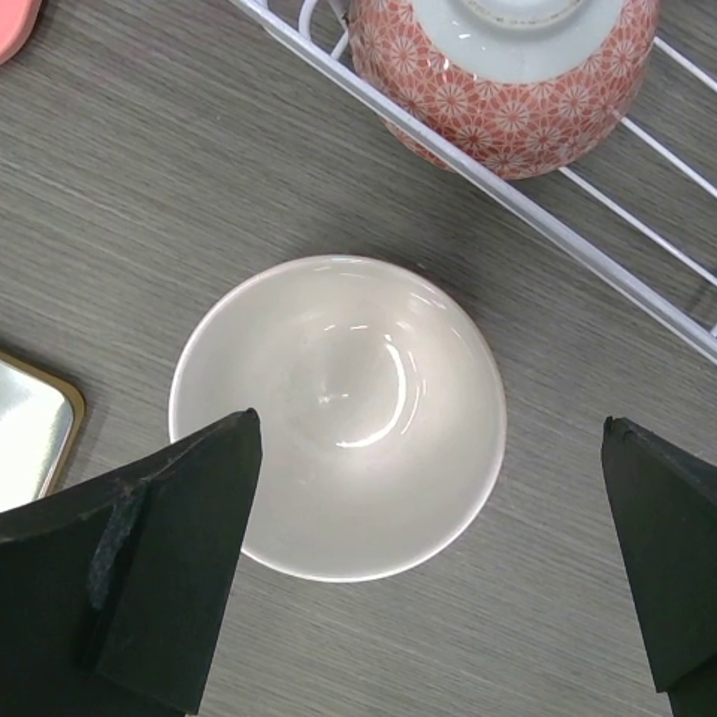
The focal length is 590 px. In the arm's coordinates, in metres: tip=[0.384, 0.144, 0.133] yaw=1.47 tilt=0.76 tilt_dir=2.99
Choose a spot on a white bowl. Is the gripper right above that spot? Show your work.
White bowl: at (369, 377)
Where the gripper would land: (421, 373)
Offset right in the image ≈ -0.023 m
Offset up in the image ≈ -0.002 m
Image right, in the arm's axes = (cos(yaw), sin(yaw)) = (cos(1.47), sin(1.47)) = (0.101, 0.995)
Image up, in the arm's axes = (-sin(yaw), cos(yaw)) = (-0.995, 0.101)
Move = offset right × image right + offset up × image up = -0.023 × (0.101, 0.995) + (-0.002) × (-0.995, 0.101) = (0.000, -0.023) m
Target = tip + move = (0.384, 0.144) + (0.000, -0.023) = (0.384, 0.121) m
Length of the move = √(0.000² + (-0.023)²) = 0.023 m
Lined up (within 0.02 m)? 0.023 ≥ 0.02, so no
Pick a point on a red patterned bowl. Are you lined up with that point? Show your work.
Red patterned bowl: at (522, 81)
Where the gripper would land: (421, 373)
Offset right in the image ≈ 0.031 m
Offset up in the image ≈ 0.102 m
Image right, in the arm's axes = (cos(yaw), sin(yaw)) = (cos(1.47), sin(1.47)) = (0.101, 0.995)
Image up, in the arm's axes = (-sin(yaw), cos(yaw)) = (-0.995, 0.101)
Move = offset right × image right + offset up × image up = 0.031 × (0.101, 0.995) + 0.102 × (-0.995, 0.101) = (-0.098, 0.041) m
Target = tip + move = (0.384, 0.144) + (-0.098, 0.041) = (0.286, 0.185) m
Length of the move = √((-0.098)² + 0.041²) = 0.106 m
Lined up (within 0.02 m)? 0.106 ≥ 0.02, so no
